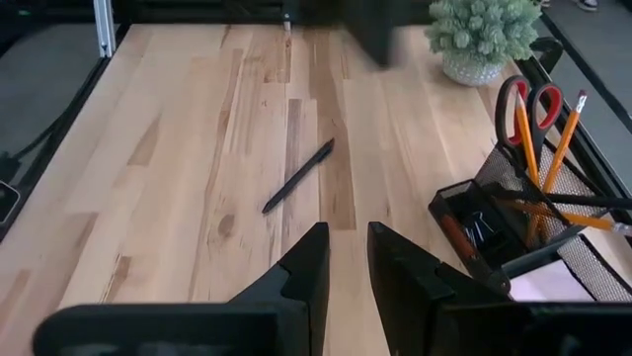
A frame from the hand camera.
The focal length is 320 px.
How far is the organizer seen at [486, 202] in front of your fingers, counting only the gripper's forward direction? 0.237 meters
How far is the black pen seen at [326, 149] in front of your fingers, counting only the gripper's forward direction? 0.328 meters
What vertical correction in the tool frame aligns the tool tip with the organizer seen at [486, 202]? down by 0.097 meters
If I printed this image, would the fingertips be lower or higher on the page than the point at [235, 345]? higher
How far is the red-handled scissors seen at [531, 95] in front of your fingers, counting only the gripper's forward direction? 0.226 meters
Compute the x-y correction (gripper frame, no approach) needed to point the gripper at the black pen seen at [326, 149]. left by 0.006 meters / down by 0.061 meters
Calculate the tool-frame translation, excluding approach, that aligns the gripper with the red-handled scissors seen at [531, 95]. right by 0.194 meters / up by 0.022 meters
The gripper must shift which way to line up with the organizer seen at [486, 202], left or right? right
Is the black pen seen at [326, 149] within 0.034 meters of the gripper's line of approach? no
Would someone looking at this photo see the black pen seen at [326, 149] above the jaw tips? yes
